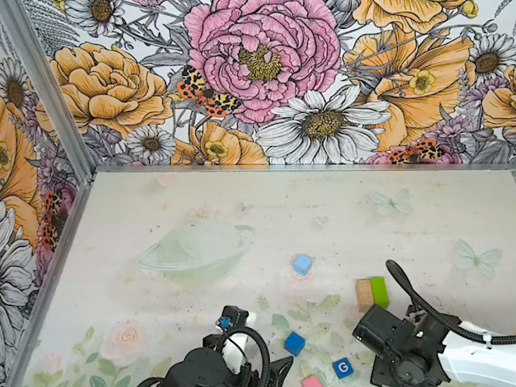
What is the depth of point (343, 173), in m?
1.254
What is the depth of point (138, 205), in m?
1.173
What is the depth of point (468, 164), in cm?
129.1
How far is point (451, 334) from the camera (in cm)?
59.7
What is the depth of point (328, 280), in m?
1.020
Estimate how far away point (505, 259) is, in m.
1.063
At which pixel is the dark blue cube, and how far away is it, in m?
(294, 343), 0.910 m
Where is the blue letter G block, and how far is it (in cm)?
(342, 367), 88.4 cm
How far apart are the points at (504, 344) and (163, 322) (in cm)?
66.2
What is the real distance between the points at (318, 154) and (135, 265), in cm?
54.5
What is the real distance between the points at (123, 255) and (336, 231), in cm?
49.9
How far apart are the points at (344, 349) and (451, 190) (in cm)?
53.9
